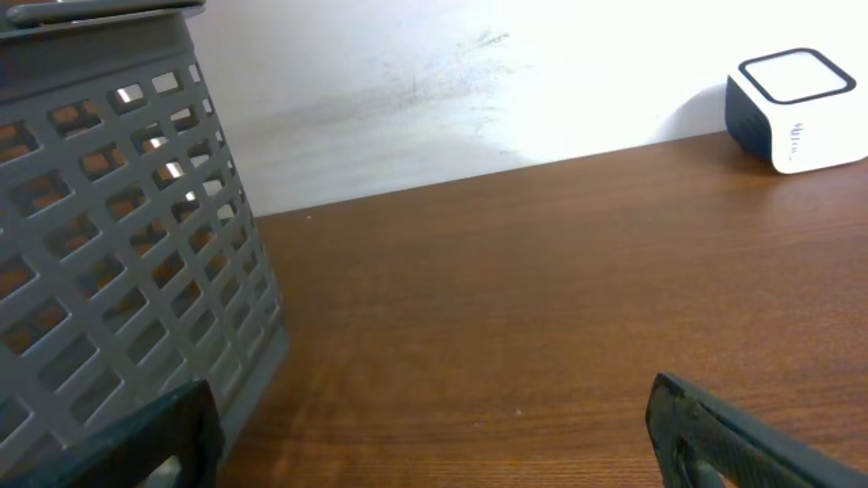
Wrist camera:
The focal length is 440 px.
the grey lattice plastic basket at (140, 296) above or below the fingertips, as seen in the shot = above
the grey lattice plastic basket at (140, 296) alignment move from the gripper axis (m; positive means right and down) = [-0.16, 0.06]
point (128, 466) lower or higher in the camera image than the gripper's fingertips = lower
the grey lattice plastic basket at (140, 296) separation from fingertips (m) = 0.22
